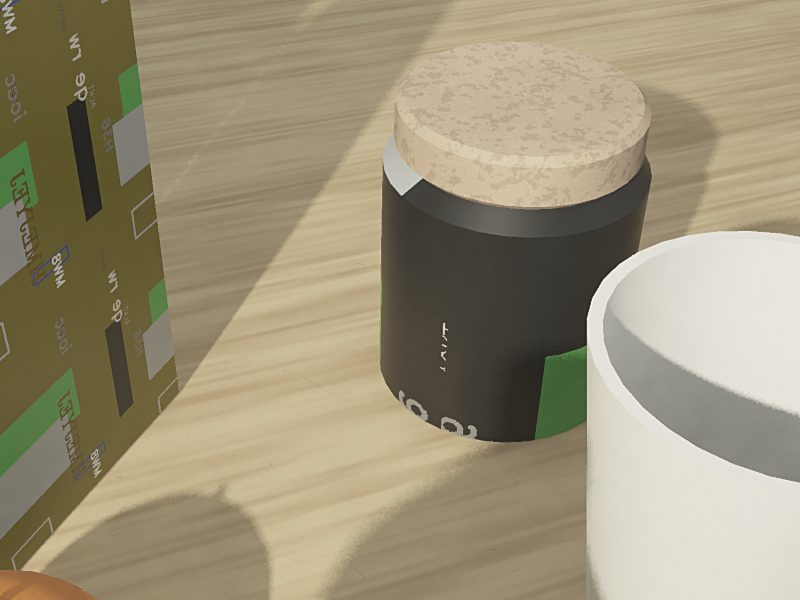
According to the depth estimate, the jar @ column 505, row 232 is 283 mm from the camera.
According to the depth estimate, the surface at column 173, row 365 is 339 mm from the camera.
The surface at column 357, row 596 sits 290 mm from the camera.
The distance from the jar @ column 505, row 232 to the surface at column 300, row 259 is 134 mm.
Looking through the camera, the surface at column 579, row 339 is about 308 mm away.
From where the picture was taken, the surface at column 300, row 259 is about 403 mm away.
